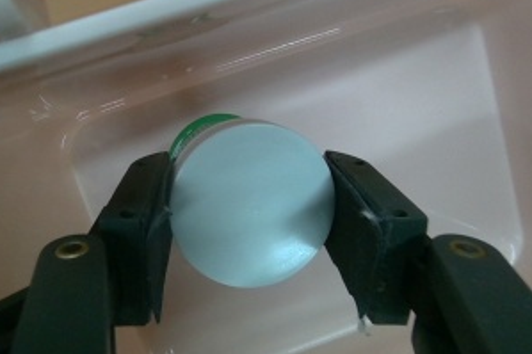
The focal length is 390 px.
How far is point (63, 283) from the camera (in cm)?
6.0
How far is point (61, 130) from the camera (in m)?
0.17
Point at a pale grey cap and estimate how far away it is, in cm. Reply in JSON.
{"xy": [251, 212], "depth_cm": 9.0}
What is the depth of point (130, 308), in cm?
7.7
